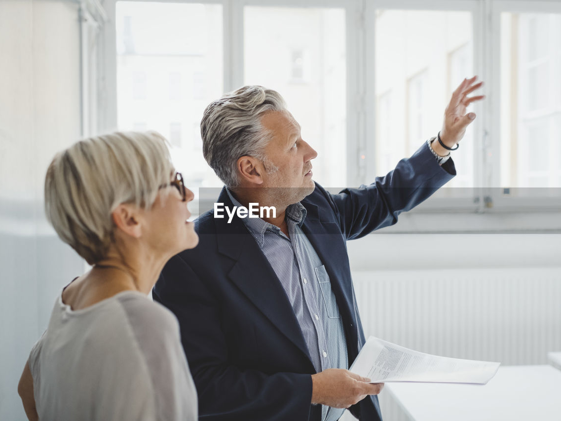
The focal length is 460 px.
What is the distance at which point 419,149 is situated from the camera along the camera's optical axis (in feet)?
4.92

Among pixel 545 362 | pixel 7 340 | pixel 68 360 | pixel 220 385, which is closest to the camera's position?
pixel 68 360

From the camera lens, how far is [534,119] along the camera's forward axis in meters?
3.00

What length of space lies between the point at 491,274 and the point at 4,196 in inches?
91.6

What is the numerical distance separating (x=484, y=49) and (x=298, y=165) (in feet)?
7.05

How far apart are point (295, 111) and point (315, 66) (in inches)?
13.7

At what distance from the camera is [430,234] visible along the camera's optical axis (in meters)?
2.67

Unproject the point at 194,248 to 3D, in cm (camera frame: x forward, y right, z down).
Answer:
(114, -21, 9)

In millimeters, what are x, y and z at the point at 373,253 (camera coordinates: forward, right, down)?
(2652, 542, 252)

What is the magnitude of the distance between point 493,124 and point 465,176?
1.20 feet

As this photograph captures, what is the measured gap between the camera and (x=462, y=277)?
250 cm

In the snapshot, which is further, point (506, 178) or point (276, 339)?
point (506, 178)

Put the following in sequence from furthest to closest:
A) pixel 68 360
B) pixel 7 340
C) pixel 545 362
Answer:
pixel 545 362 → pixel 7 340 → pixel 68 360

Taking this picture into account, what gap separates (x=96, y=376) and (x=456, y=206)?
103 inches

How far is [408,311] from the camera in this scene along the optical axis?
248 cm

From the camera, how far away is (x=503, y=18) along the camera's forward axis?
9.60ft

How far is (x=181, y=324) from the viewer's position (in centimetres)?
110

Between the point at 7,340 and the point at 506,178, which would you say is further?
the point at 506,178

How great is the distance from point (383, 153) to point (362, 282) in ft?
2.95

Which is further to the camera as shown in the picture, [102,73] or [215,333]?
[102,73]

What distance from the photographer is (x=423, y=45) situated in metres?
2.99

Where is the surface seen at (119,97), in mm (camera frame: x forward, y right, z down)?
(2680, -928, -652)

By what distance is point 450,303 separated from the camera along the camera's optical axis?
8.21ft
